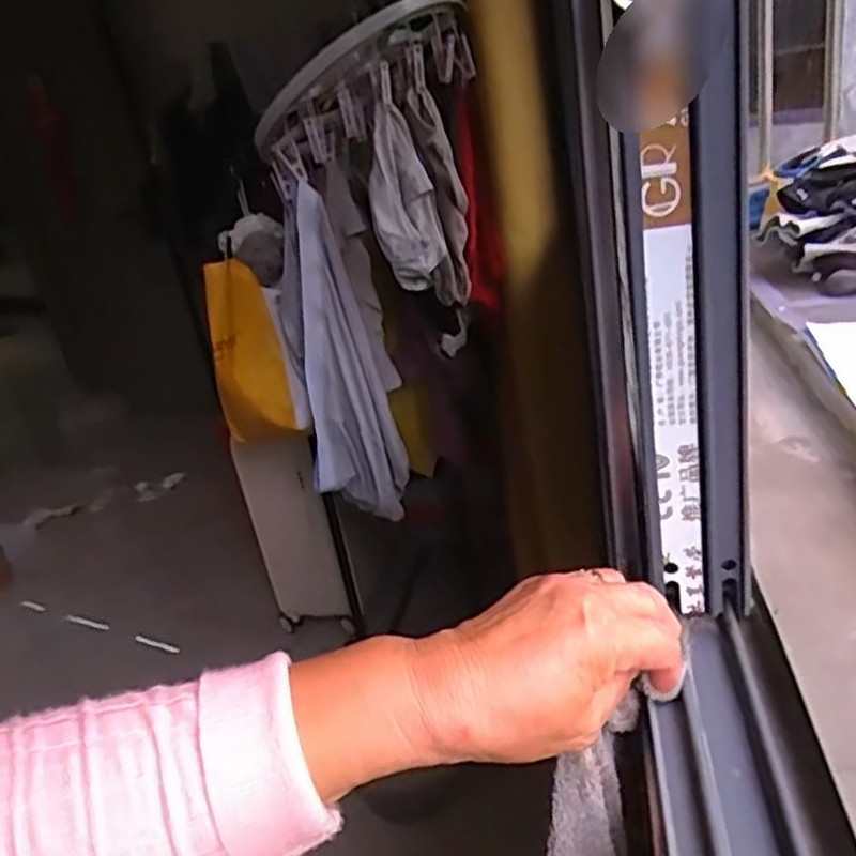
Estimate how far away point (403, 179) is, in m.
1.018
